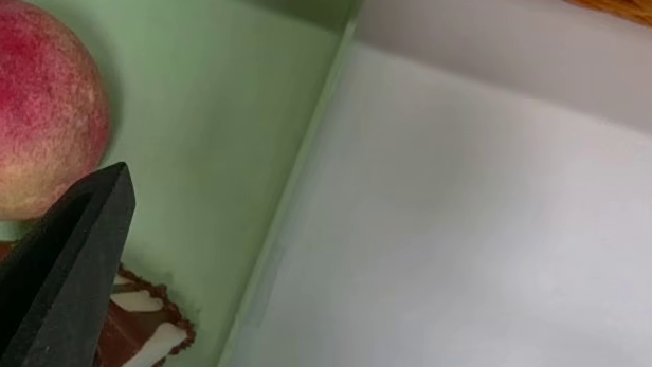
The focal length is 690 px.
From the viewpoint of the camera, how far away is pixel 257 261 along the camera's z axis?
24.8 centimetres

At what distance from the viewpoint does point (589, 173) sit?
254 millimetres

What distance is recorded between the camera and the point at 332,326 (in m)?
0.251

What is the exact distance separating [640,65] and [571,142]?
0.040m

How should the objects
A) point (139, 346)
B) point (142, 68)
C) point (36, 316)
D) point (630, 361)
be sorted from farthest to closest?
point (142, 68) → point (630, 361) → point (139, 346) → point (36, 316)

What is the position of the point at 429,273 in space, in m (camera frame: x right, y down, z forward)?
(0.038, 0.033, 0.252)

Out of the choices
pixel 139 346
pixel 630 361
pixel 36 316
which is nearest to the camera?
pixel 36 316

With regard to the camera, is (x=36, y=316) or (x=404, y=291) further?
(x=404, y=291)

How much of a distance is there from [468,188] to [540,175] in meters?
0.027

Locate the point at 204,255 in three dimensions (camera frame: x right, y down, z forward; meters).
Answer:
(-0.045, 0.027, 0.256)

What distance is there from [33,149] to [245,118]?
7.9cm

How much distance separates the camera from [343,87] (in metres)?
0.266

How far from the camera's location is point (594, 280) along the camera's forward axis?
24.7 centimetres

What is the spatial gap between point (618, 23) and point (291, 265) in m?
0.155

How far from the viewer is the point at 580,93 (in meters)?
0.259

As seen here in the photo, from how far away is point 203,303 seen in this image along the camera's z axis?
0.831 ft

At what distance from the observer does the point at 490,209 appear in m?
0.254

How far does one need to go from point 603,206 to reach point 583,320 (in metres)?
0.043

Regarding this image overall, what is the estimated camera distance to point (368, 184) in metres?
0.258

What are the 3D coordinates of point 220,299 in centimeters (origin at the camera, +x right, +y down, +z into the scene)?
(-3.9, 4.3, 25.3)

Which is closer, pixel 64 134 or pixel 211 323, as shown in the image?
pixel 64 134

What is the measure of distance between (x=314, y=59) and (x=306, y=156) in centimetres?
4.0

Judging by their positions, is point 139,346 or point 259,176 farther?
point 259,176
